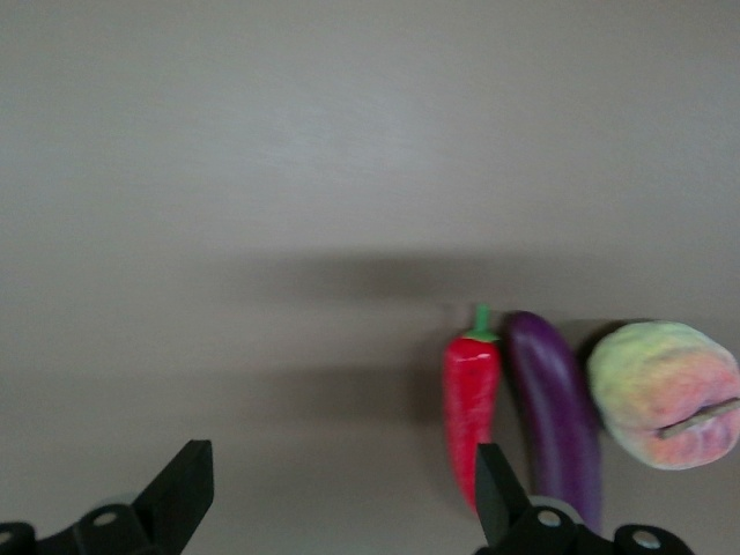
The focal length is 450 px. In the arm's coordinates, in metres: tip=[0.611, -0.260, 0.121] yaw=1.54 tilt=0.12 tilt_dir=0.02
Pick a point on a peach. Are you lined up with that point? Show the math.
Peach: pixel (664, 382)
Going straight down, the gripper lands at: (356, 340)
Offset right in the image ≈ 0.160 m
Offset up in the image ≈ -0.005 m
Image right, in the arm's axes = (cos(yaw), sin(yaw)) = (cos(1.54), sin(1.54)) = (0.031, 1.000)
Image up, in the arm's axes = (-sin(yaw), cos(yaw)) = (-1.000, 0.031)
Move = offset right · image right + offset up · image up = 0.160 · (0.031, 1.000) + (-0.005) · (-1.000, 0.031) = (0.010, 0.160) m
Target = tip + move = (0.611, -0.260) + (0.010, 0.160) = (0.621, -0.100) m
Distance to move = √(0.010² + 0.160²) = 0.160 m
Lined up (within 0.02 m)? 0.160 ≥ 0.02, so no
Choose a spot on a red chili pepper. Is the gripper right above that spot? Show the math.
Red chili pepper: pixel (471, 378)
Going straight down, the gripper lands at: (356, 340)
Offset right in the image ≈ 0.069 m
Offset up in the image ≈ -0.017 m
Image right, in the arm's axes = (cos(yaw), sin(yaw)) = (cos(1.54), sin(1.54)) = (0.031, 1.000)
Image up, in the arm's axes = (-sin(yaw), cos(yaw)) = (-1.000, 0.031)
Move = offset right · image right + offset up · image up = 0.069 · (0.031, 1.000) + (-0.017) · (-1.000, 0.031) = (0.019, 0.068) m
Target = tip + move = (0.611, -0.260) + (0.019, 0.068) = (0.630, -0.192) m
Distance to move = √(0.019² + 0.068²) = 0.071 m
Lined up (within 0.02 m)? 0.071 ≥ 0.02, so no
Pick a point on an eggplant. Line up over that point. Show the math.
Eggplant: pixel (561, 415)
Going straight down, the gripper lands at: (356, 340)
Offset right in the image ≈ 0.123 m
Offset up in the image ≈ -0.040 m
Image right, in the arm's axes = (cos(yaw), sin(yaw)) = (cos(1.54), sin(1.54)) = (0.031, 1.000)
Image up, in the arm's axes = (-sin(yaw), cos(yaw)) = (-1.000, 0.031)
Move = offset right · image right + offset up · image up = 0.123 · (0.031, 1.000) + (-0.040) · (-1.000, 0.031) = (0.044, 0.122) m
Target = tip + move = (0.611, -0.260) + (0.044, 0.122) = (0.655, -0.138) m
Distance to move = √(0.044² + 0.122²) = 0.130 m
Lined up to begin with (within 0.02 m)? 0.130 ≥ 0.02, so no
